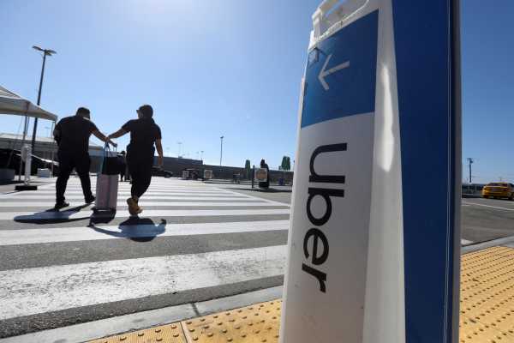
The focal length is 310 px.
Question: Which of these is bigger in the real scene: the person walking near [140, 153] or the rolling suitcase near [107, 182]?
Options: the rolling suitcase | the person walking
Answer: the person walking

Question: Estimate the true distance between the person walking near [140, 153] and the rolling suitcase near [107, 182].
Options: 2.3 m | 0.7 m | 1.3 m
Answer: 0.7 m

